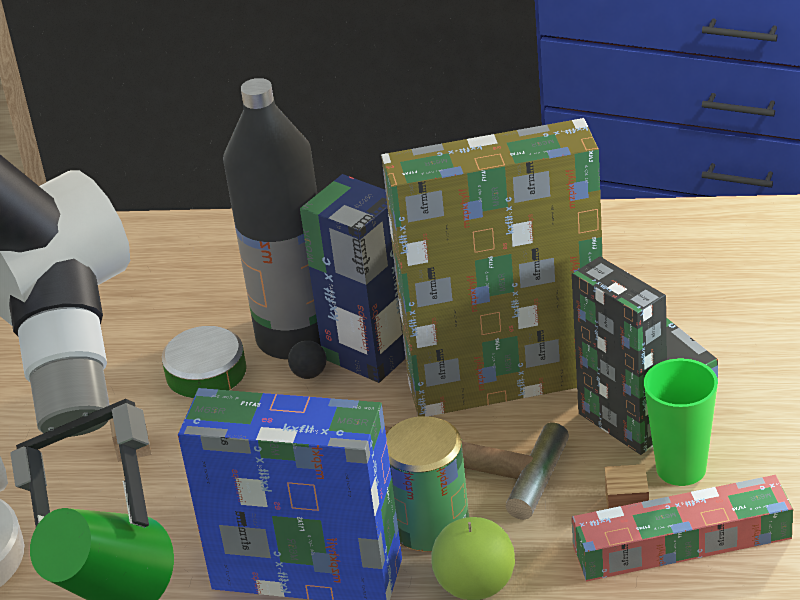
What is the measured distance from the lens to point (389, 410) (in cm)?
200.5

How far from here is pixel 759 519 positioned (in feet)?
5.871

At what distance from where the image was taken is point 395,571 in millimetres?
1815

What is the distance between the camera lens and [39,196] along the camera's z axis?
1.585 m

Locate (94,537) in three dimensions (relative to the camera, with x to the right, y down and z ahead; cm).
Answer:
(-22.9, 17.8, 148.5)

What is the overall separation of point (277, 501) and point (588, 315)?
356 millimetres

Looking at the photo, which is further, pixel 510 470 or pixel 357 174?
pixel 357 174

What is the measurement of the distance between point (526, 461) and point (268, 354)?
0.341 m

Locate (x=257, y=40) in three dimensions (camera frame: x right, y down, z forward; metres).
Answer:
(-0.316, -0.576, 4.395)

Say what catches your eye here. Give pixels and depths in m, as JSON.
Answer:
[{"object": "bottle", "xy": [272, 219], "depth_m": 1.969}, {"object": "can", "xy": [203, 360], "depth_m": 2.039}]

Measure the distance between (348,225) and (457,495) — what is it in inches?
11.55

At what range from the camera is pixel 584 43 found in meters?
3.218

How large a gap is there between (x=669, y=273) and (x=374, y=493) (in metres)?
0.560

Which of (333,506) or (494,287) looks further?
(494,287)

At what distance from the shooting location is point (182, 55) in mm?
4375

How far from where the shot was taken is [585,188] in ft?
6.083

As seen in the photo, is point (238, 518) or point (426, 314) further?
point (426, 314)

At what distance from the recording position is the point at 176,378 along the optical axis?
203.3 centimetres
